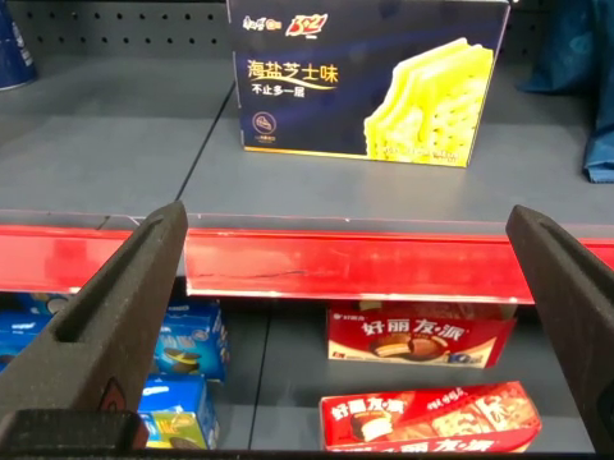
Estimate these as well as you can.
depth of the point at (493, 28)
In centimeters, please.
27.9

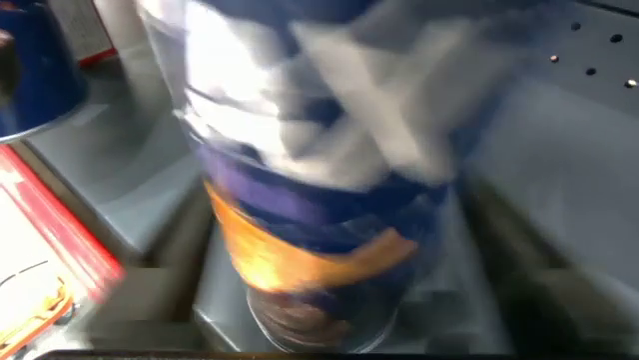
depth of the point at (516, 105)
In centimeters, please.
26.5

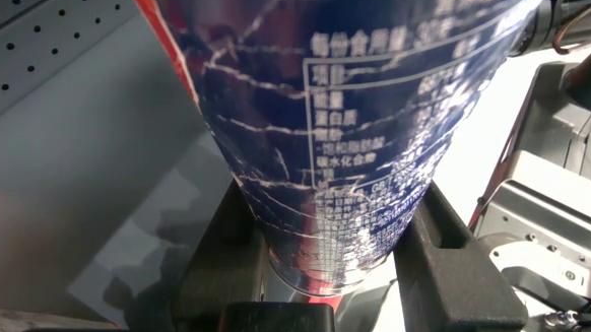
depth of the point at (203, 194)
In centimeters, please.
25.4

